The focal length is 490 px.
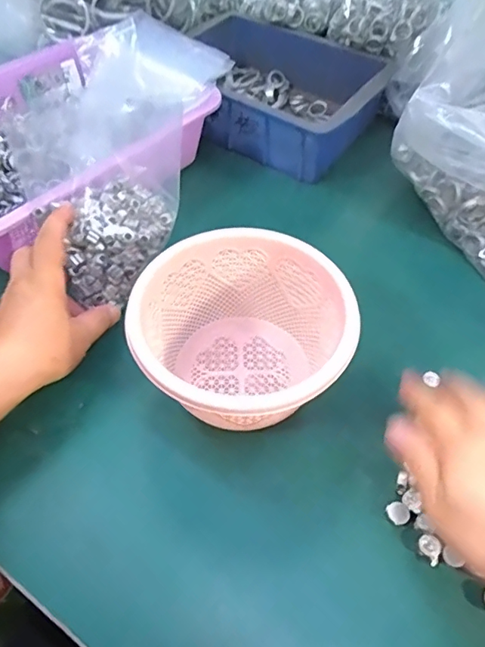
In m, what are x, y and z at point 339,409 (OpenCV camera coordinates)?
(0.074, 0.065, 0.377)

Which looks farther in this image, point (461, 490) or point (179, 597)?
point (179, 597)

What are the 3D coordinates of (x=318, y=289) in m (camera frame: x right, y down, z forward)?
(0.055, -0.025, 0.360)

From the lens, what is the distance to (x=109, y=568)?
0.32 meters

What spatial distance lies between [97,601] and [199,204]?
0.35 meters

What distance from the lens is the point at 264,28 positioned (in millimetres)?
654

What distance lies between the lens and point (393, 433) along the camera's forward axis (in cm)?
29.9

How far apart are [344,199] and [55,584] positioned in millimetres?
439

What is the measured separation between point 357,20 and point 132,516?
564 mm

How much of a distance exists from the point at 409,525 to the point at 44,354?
0.27 metres

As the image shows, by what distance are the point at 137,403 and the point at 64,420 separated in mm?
55

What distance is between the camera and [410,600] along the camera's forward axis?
0.30 metres

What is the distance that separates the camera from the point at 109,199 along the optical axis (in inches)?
15.87

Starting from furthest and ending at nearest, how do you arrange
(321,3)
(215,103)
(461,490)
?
(321,3), (215,103), (461,490)

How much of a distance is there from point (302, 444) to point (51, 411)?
0.620ft

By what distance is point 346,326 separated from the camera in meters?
0.32

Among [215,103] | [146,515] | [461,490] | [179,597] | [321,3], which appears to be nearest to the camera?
[461,490]

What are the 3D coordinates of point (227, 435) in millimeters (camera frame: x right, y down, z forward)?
(-11, 83, 366)

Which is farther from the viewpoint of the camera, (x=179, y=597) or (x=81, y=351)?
(x=81, y=351)

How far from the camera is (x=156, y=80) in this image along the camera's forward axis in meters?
0.53

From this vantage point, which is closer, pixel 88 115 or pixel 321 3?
pixel 88 115

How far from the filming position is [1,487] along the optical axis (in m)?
0.34

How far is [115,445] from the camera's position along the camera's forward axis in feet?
1.20
